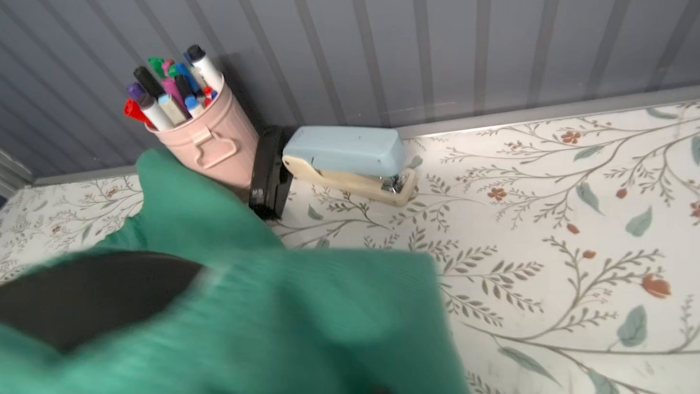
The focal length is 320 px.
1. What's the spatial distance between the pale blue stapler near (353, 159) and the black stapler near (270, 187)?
about 10.2 centimetres
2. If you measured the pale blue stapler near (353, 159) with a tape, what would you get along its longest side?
about 14.1 centimetres
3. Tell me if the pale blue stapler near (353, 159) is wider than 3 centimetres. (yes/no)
yes
